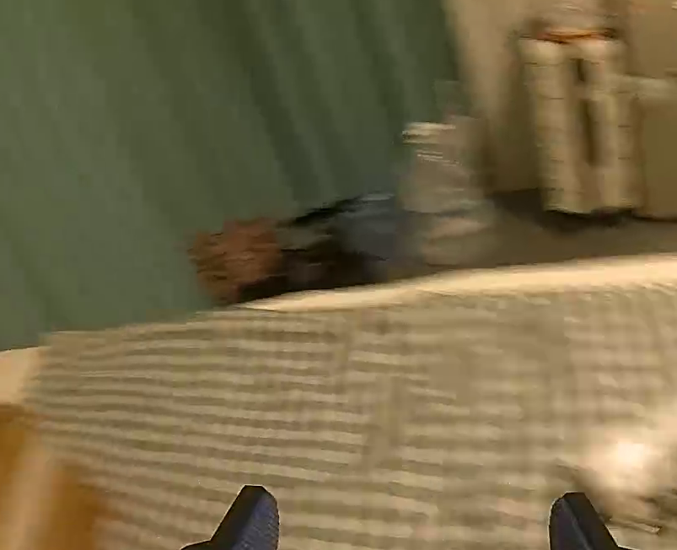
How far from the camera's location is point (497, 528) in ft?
0.919

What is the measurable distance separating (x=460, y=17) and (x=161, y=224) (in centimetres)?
124.4

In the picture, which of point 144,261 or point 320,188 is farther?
point 320,188

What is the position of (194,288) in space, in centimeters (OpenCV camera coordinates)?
(-47.1, 3.2, 165.5)

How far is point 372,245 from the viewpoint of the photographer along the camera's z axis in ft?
5.663

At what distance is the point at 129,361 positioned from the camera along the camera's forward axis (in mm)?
580

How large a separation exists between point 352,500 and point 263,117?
2048 millimetres

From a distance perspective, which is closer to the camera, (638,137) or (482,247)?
(638,137)

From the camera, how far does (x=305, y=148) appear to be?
7.256ft

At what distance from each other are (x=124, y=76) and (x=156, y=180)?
366 mm

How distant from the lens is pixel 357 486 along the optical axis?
344 millimetres

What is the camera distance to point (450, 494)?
0.312 metres

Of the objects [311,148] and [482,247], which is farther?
[311,148]

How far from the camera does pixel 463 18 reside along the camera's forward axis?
1.692 m

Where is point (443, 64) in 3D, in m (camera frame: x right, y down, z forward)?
(0.370, -0.819, 1.856)

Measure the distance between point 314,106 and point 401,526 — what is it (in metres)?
2.000

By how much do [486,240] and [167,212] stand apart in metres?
1.032

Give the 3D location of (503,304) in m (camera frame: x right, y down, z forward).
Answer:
(0.139, 0.024, 0.424)

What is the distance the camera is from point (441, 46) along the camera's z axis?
1.824 m

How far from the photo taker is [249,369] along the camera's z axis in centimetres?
48.9

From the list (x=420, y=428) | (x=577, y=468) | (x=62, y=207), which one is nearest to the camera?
(x=577, y=468)

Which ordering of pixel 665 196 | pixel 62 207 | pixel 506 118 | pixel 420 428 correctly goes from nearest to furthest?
pixel 420 428 < pixel 62 207 < pixel 665 196 < pixel 506 118

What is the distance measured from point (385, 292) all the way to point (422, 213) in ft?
3.720
